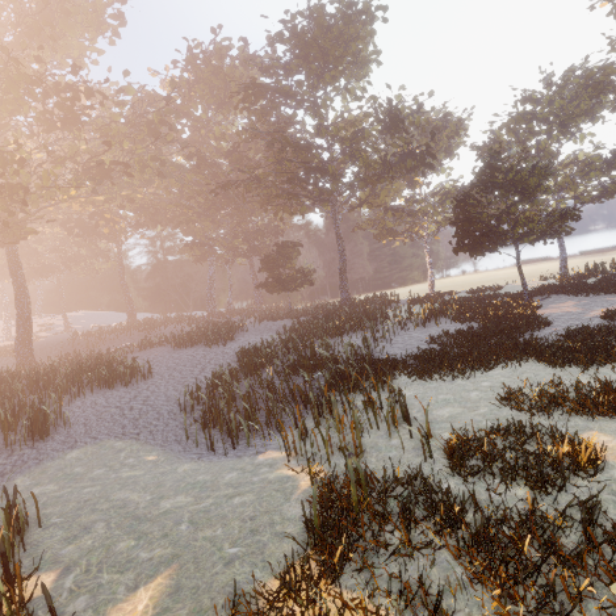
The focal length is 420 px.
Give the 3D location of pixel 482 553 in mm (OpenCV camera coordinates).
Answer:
(2418, 3380, 6327)

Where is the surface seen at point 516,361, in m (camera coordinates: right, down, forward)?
(6.71, 1.66, 14.10)

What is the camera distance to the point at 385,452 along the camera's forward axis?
9877 mm

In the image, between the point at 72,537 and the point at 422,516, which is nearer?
the point at 422,516

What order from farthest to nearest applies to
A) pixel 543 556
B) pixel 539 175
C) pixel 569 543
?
pixel 539 175 > pixel 569 543 > pixel 543 556

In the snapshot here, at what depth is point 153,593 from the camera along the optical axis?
6.64 metres

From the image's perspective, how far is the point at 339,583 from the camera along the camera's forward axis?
5.80 meters

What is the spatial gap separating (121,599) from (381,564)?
391 centimetres

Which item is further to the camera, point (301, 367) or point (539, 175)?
point (539, 175)

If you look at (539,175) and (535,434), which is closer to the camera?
(535,434)

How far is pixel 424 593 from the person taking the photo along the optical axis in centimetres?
583

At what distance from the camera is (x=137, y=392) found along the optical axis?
2171 centimetres

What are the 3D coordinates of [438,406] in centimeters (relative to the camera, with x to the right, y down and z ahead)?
(356, 264, 1207)

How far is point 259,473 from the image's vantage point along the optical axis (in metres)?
10.2

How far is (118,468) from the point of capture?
12840mm

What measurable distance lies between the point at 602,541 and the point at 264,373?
16.4 metres

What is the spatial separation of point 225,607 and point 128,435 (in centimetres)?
1131

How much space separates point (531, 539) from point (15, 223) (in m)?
34.4

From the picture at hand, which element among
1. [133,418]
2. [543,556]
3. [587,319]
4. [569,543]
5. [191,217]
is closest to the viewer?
[543,556]

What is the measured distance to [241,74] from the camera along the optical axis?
1946 inches

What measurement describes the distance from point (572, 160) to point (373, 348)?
3617 centimetres

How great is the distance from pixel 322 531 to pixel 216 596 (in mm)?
1762

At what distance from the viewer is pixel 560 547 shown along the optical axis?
5706mm
